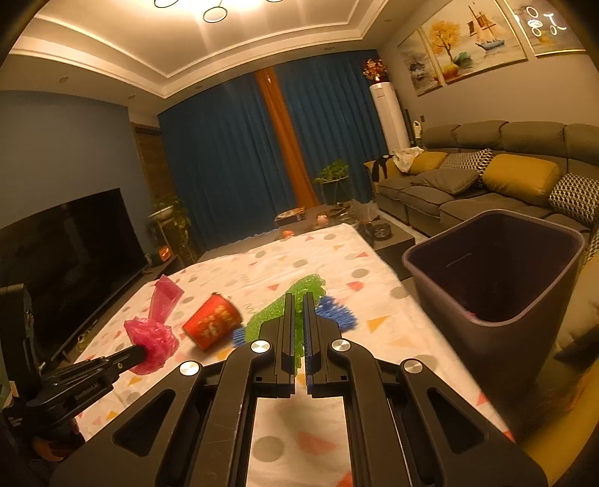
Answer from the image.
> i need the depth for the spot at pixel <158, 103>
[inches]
96.1
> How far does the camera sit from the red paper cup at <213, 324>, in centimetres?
31.9
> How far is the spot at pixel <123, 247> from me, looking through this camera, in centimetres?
163.0
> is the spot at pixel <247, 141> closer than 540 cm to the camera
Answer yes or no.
Yes.
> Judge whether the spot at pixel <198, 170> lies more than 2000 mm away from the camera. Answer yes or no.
Yes.
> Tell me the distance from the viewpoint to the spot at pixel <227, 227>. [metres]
3.401
